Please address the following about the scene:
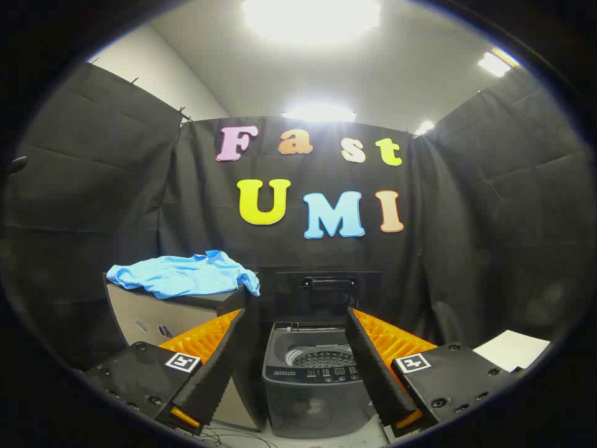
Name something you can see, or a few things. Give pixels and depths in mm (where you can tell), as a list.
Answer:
- flat white sheet (512,350)
- boxy cabinet (173,314): 324 mm
- light blue garment (185,275): 418 mm
- perforated drum (322,358): 493 mm

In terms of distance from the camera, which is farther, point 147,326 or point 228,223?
point 228,223

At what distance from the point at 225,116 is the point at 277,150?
7.402ft

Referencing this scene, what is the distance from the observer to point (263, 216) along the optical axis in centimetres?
116.1

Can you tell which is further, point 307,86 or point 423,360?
point 307,86

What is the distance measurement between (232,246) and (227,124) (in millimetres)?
980

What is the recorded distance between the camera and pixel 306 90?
2.25m

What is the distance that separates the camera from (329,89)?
7.241ft

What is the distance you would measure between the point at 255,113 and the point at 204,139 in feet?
7.20

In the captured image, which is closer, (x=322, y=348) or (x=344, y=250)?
(x=322, y=348)

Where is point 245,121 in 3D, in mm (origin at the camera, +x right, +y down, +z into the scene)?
(-383, -847, 1260)

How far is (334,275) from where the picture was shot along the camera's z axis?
2.066 ft

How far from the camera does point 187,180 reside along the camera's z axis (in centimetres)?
105.4

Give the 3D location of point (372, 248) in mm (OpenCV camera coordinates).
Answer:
(442, 165, 1149)

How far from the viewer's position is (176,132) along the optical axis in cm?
112.1

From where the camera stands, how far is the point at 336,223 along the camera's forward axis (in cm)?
116.9

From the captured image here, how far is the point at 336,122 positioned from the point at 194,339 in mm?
1638

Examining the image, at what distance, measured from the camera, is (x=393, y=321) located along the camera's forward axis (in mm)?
1088
